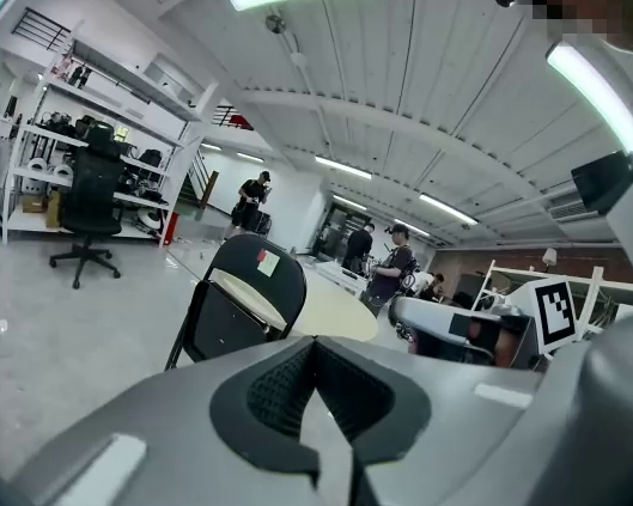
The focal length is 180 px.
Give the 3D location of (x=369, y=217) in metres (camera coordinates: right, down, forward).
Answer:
(1.640, -1.120, 5.432)

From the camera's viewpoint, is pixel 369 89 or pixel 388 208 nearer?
pixel 369 89

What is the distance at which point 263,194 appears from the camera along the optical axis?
11.508ft

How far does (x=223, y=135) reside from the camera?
4803 millimetres

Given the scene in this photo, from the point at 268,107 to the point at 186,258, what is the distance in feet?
9.88

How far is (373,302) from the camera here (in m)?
1.95

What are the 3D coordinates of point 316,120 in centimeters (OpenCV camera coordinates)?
(0.6, -230.9, 270.2)

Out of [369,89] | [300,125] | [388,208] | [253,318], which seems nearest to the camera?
[253,318]

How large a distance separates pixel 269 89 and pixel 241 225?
2572 mm

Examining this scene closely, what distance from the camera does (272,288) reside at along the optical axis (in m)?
0.61

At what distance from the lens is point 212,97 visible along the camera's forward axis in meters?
2.01

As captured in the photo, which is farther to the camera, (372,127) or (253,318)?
(372,127)

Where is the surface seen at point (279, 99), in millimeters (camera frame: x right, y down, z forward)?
(-561, -2349, 2224)

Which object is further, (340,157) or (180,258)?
(340,157)

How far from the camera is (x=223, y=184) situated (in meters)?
5.78

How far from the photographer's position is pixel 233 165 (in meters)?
5.62

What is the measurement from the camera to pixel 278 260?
0.62m

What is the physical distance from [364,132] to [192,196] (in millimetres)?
5095

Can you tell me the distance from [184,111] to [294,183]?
12.582 ft

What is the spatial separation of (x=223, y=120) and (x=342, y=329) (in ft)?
23.67

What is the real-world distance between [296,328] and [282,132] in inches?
169.20

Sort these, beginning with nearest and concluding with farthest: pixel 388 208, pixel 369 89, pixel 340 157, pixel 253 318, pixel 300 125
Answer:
pixel 253 318
pixel 369 89
pixel 300 125
pixel 340 157
pixel 388 208

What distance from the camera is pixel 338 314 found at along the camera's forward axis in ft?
2.95
